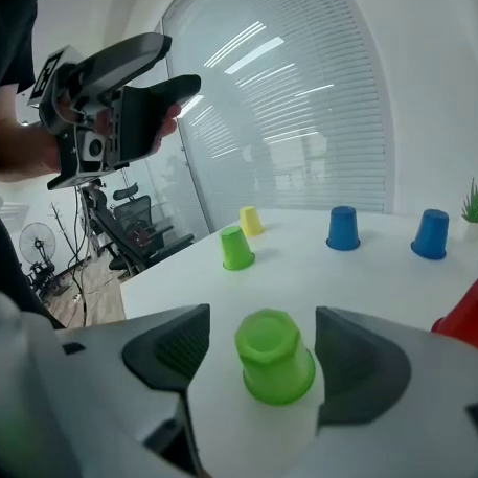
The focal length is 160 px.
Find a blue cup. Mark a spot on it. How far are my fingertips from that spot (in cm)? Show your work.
Where the fingertips would meet: pixel (251, 303), depth ≈ 10.7 cm
Blue cup: pixel (343, 229), depth ≈ 29.1 cm
Ahead = object depth - fingertip depth = 29.1 - 10.7 = 18.4 cm
Right of the fingertips ≈ 17.0 cm
Down from the fingertips ≈ -5.4 cm
Total distance = √(ahead² + right² + down²) = √(18.4² + 17.0² + (-5.4)²) = 25.6 cm
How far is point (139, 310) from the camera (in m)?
0.244
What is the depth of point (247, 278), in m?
0.287
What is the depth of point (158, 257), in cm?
85.7
